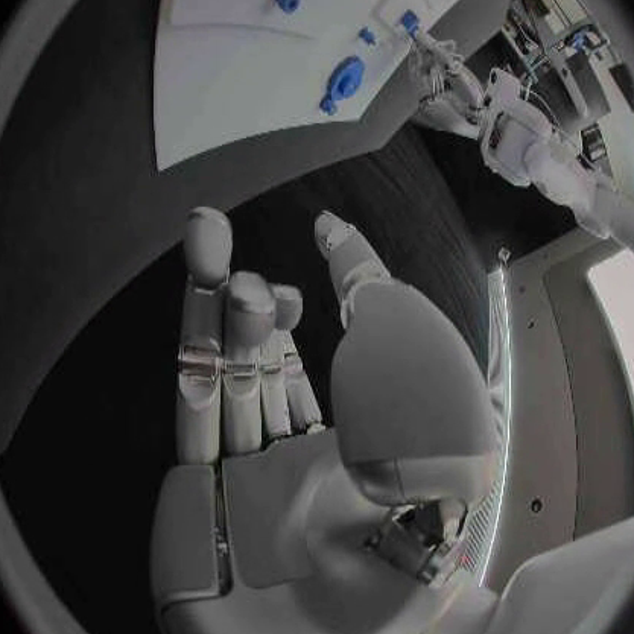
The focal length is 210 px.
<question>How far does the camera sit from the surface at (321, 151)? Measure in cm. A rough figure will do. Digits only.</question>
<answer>39</answer>
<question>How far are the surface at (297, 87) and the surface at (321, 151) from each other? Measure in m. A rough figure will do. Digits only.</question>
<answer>0.22</answer>
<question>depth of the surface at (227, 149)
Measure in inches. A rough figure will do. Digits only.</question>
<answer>8</answer>
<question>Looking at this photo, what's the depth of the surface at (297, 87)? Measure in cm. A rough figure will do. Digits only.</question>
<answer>18</answer>
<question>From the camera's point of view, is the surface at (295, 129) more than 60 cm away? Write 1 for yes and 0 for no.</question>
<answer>0</answer>
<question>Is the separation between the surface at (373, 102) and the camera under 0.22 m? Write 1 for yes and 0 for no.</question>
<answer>0</answer>
